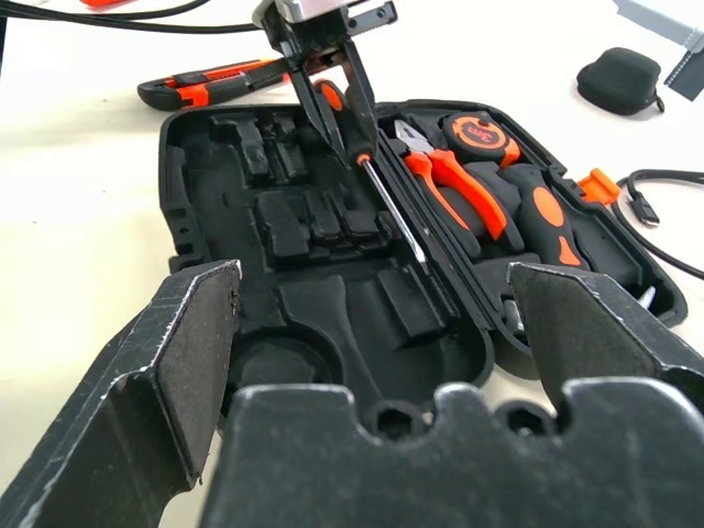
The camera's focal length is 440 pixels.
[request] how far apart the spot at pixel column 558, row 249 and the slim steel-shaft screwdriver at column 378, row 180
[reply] 12.1 centimeters.
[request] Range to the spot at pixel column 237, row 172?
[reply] 29.5 centimeters.
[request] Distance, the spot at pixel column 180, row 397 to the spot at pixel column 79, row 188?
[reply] 26.0 centimeters.
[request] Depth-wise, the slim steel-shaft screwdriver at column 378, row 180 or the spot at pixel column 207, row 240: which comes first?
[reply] The spot at pixel column 207, row 240.
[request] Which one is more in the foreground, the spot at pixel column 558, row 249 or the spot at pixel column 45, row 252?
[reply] The spot at pixel column 45, row 252.
